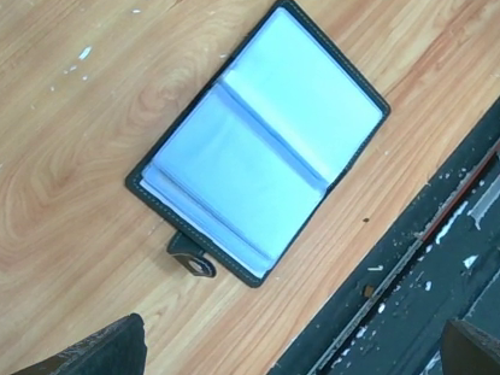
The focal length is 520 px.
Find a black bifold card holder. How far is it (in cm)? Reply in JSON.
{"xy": [258, 142], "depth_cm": 31.8}
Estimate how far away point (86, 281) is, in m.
0.295
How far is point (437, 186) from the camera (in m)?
0.392
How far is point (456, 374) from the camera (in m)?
0.135
